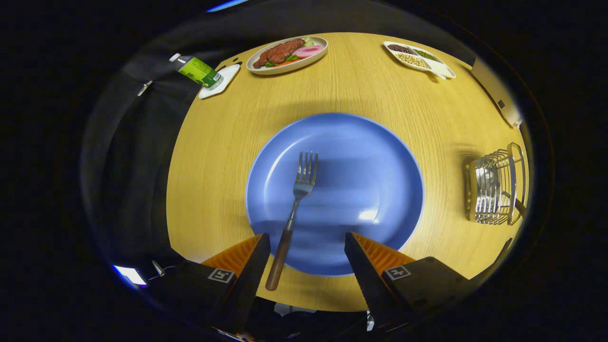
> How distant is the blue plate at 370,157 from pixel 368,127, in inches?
about 1.7 in
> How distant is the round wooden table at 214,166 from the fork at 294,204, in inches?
about 6.8 in
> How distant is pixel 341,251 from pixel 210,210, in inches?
about 8.9 in
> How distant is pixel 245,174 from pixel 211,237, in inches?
about 6.1 in
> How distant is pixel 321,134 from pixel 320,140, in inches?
about 0.4 in
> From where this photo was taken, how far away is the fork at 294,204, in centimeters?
about 18.5 cm
